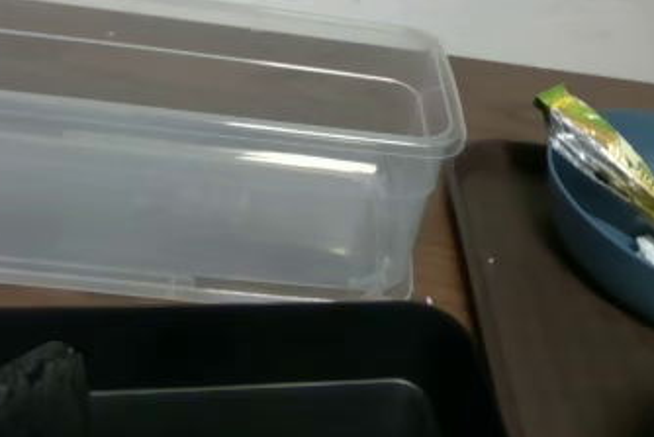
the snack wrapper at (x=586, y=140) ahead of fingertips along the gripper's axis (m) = 0.27
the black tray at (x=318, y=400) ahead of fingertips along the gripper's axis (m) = 0.13
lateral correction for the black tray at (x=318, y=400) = left
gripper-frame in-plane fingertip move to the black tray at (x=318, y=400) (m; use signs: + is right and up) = -0.03, -0.15
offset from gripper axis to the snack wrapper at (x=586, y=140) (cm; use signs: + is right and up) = +12, -9
